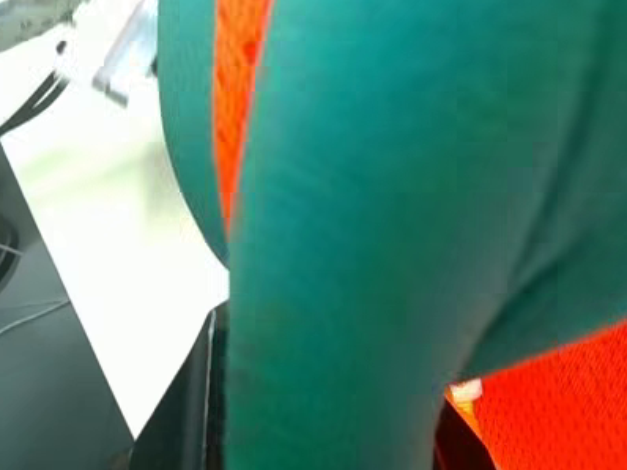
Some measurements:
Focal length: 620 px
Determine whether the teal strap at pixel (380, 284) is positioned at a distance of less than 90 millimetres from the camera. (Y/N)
Y
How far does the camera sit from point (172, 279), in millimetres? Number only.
289
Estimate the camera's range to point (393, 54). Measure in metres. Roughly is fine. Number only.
0.05
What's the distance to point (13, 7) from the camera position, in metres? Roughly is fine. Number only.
0.26
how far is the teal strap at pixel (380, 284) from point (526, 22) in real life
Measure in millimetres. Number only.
23
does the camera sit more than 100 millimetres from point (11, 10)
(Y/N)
Y
